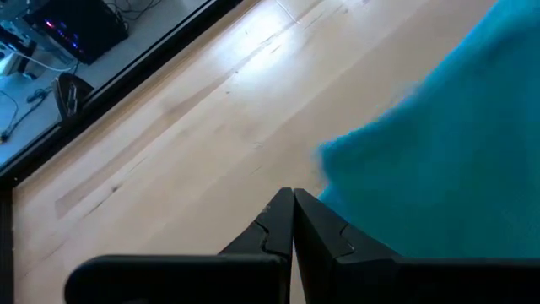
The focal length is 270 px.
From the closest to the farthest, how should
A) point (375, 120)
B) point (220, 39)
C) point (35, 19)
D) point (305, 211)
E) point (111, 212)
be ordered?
point (305, 211) < point (375, 120) < point (111, 212) < point (220, 39) < point (35, 19)

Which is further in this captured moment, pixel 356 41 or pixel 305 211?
pixel 356 41

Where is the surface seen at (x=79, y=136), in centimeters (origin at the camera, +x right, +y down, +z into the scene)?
(-20.6, -1.9, 29.0)

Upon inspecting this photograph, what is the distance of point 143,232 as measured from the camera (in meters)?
0.20

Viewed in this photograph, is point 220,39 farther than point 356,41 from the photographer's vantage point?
Yes

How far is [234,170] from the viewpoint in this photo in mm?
196

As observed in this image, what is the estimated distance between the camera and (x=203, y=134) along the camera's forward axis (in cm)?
22.3

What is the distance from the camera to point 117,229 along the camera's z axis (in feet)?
0.69

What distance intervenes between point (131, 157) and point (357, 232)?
0.23 m

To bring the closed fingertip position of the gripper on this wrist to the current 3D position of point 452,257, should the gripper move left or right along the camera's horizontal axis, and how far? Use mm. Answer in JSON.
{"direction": "right", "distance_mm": 74}

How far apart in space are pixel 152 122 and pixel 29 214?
0.481 feet

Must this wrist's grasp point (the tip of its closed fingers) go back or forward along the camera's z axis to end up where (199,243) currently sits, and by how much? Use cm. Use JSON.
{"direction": "forward", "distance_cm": 6.9}

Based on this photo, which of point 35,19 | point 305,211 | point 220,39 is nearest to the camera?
point 305,211

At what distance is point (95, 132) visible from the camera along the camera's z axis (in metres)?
0.28

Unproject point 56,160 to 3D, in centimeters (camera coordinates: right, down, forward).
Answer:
(-22.7, 0.7, 28.3)

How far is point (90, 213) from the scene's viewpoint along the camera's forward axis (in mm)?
228

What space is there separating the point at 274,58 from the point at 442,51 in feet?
0.41

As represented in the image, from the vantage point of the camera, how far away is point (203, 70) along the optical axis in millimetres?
263

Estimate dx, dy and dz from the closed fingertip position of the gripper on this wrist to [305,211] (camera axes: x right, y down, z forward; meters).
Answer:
(0.000, -0.002, -0.026)

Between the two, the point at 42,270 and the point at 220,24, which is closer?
the point at 42,270

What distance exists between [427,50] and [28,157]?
0.39 metres

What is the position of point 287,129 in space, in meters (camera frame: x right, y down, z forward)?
(0.011, -0.018, 0.195)

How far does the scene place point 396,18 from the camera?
0.21 meters

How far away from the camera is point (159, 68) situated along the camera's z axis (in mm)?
294

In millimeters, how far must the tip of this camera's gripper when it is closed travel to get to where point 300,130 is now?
89

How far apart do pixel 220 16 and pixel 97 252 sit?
0.837ft
